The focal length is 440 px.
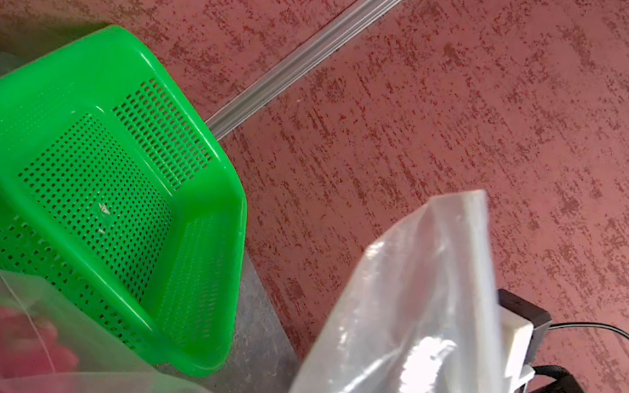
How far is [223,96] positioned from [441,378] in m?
0.766

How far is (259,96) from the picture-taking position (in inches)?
33.83

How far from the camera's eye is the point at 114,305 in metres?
0.280

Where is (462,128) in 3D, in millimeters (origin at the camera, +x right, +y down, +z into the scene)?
(229, -97, 793)

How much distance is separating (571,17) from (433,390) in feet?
2.598

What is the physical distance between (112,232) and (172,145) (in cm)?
18.0

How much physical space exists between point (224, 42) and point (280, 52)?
14.9 cm

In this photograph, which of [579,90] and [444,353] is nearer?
[444,353]

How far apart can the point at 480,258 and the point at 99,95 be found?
0.539 metres

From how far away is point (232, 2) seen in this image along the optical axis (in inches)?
24.36

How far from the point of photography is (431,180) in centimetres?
79.6

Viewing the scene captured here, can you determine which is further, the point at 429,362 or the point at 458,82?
the point at 458,82

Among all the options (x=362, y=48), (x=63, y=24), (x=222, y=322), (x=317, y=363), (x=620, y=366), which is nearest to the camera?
(x=317, y=363)

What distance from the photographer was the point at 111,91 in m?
0.550

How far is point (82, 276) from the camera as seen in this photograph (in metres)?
0.269

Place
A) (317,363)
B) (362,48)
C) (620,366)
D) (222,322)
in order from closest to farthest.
1. (317,363)
2. (222,322)
3. (620,366)
4. (362,48)

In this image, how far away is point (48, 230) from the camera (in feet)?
0.829

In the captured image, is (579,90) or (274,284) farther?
(274,284)

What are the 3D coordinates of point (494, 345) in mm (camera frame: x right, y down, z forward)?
(44, 35, 117)

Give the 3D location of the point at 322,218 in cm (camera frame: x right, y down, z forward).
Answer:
(0.8, 4.2, 83.5)

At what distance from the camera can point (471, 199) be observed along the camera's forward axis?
0.445ft

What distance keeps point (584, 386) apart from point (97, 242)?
723 millimetres

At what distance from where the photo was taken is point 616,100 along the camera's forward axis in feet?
2.455
